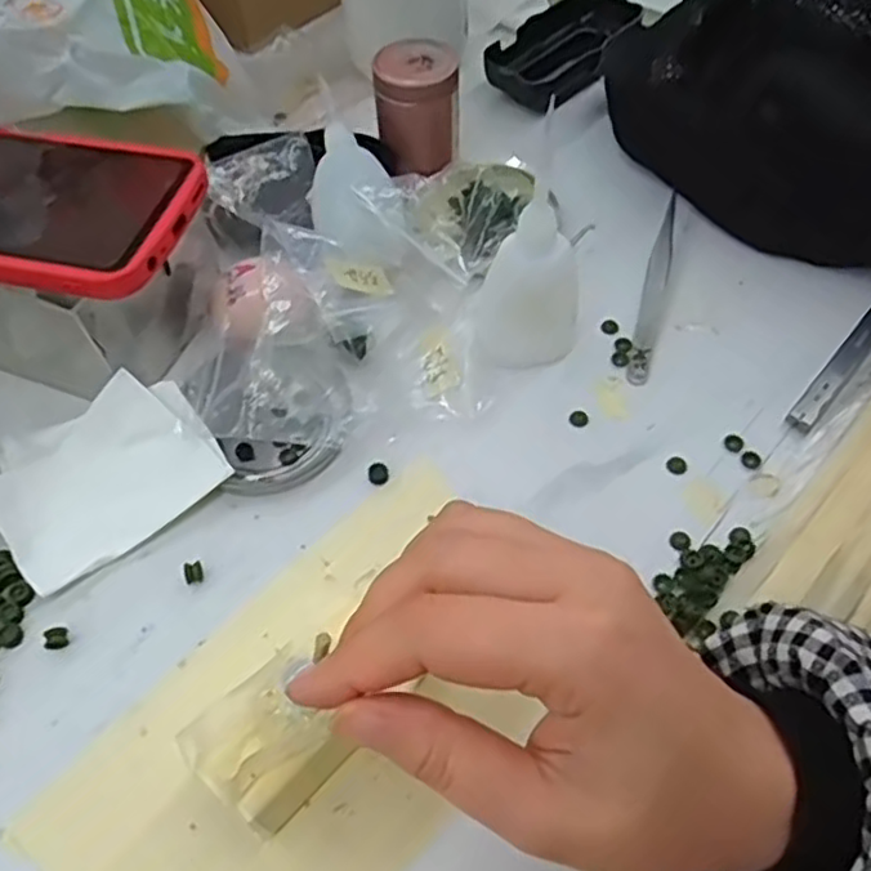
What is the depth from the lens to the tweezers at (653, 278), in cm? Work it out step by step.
Opposite edges: (675, 193), (637, 386)
Real size across the view ≈ 9.9 cm
Size in pixels = sqrt((675 - 637)^2 + (386 - 193)^2) = 197 px
Focal length ≈ 790 px
Depth = focal length * real size / size in pixels = 790 * 9.9 / 197 = 39.7 cm
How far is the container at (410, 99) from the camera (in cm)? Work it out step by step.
Opposite edges: (417, 39), (417, 174)
Real size across the view ≈ 7.3 cm
Size in pixels = 174 - 39 = 135 px
Depth = focal length * real size / size in pixels = 790 * 7.3 / 135 = 42.7 cm
